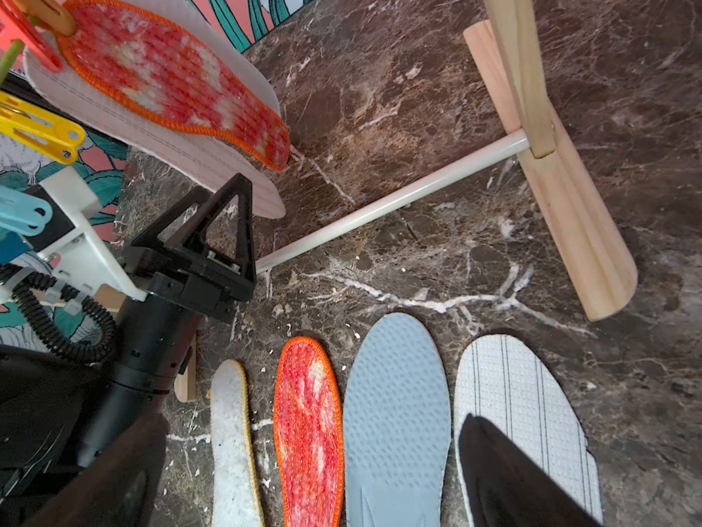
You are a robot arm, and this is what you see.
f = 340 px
Advance the TCP 3 inches along its approach direction: would it remain short of the yellow peg near (50, 134)?
Yep.
Advance the TCP 3 inches along its approach direction: would it remain short of the red-orange insole near (308, 416)?
Yep.
Which horizontal and vertical shift centers the end effector on the yellow peg near (50, 134)?
Left by 5.4 inches, up by 2.2 inches.
